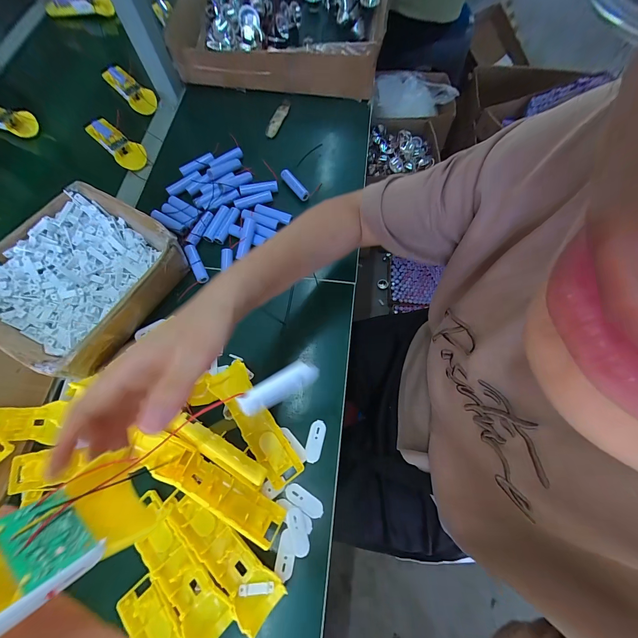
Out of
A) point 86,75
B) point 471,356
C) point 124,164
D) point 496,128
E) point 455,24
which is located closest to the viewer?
point 471,356

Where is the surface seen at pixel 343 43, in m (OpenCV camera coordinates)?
(0.044, -0.496, 0.513)

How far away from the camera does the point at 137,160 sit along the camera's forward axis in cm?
50.8

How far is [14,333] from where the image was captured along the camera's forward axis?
358mm

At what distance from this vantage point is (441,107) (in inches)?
37.08

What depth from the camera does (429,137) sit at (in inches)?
37.15

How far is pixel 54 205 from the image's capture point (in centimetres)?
41.3

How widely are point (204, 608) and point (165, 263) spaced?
15.92 inches

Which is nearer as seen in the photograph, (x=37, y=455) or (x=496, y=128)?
(x=37, y=455)

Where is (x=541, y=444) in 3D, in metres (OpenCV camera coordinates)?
(0.169, 0.095, 0.216)

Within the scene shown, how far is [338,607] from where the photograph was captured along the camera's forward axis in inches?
34.57

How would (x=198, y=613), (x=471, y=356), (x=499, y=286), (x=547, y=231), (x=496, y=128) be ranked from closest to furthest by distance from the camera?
(x=547, y=231)
(x=499, y=286)
(x=471, y=356)
(x=198, y=613)
(x=496, y=128)

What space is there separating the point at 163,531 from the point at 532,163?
507 mm

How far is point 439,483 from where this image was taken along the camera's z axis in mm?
356

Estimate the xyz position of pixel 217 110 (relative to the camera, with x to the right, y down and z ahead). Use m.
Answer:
(-0.201, -0.413, 0.564)

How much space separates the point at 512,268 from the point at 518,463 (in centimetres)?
15.8

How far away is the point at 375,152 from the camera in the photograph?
2.852ft

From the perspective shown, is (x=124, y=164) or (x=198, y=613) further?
(x=124, y=164)

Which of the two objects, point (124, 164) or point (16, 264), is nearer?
point (16, 264)

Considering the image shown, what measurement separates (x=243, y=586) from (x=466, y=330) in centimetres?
36.4

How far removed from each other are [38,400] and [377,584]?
1075 mm

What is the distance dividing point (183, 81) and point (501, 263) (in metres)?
0.687

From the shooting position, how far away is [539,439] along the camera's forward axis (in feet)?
0.716
